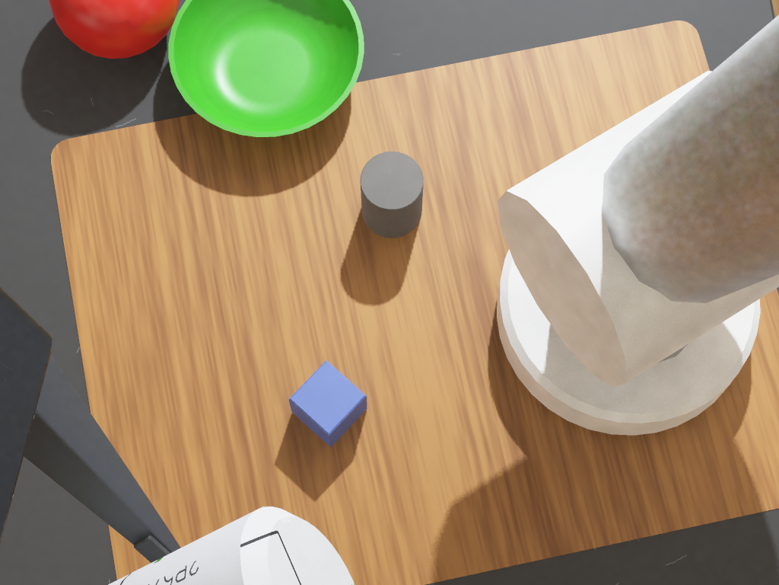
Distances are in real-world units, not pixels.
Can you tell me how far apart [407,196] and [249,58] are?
141 millimetres

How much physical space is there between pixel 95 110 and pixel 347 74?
146 millimetres

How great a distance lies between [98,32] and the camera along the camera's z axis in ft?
2.84

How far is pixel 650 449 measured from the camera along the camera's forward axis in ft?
2.76

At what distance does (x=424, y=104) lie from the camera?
90.5 centimetres

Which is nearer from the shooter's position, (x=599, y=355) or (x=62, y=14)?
(x=599, y=355)

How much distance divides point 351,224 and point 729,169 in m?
0.38

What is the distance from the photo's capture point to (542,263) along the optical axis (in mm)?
734

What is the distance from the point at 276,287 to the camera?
0.87 metres

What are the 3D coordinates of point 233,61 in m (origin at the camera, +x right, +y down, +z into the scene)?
(-0.090, -0.133, 0.910)

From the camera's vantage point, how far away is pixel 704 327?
0.72 metres

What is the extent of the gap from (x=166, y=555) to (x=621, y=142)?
304 millimetres

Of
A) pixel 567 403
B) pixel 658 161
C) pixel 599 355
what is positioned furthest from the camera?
pixel 567 403

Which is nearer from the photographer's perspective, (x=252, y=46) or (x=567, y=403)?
(x=567, y=403)

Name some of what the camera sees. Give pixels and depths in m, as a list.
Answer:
- bowl [265,62]: 0.909 m
- cylinder [392,194]: 0.841 m

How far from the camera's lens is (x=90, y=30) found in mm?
866

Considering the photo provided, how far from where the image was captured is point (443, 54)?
91.6 cm

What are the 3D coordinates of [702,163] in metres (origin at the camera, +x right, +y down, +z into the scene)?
(0.110, -0.045, 0.555)
